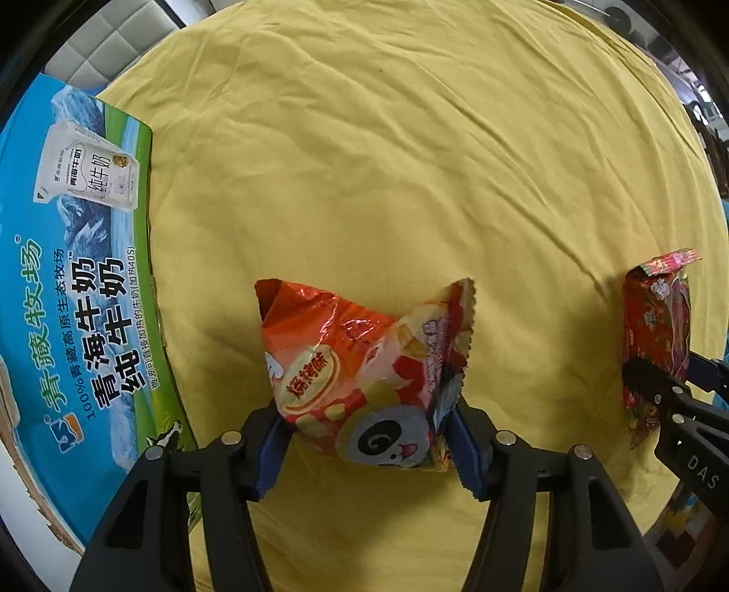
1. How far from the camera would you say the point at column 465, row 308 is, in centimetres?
7 cm
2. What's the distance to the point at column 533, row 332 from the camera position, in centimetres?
11 cm
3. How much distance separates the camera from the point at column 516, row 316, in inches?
4 in
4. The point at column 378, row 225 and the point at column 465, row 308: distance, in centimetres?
6 cm
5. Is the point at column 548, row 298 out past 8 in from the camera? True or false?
false
